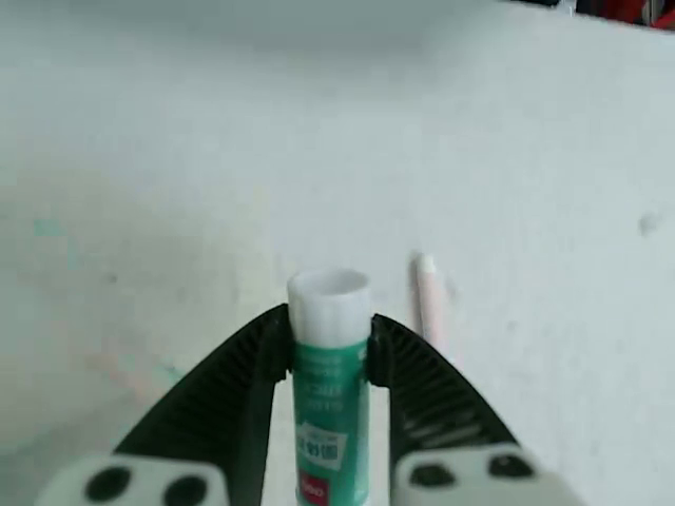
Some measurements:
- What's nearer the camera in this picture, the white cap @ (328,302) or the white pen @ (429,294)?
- The white cap, I think.
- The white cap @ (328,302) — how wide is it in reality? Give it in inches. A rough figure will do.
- It measures about 1 in.
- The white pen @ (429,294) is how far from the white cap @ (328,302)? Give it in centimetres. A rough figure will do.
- Somewhere around 23 cm.
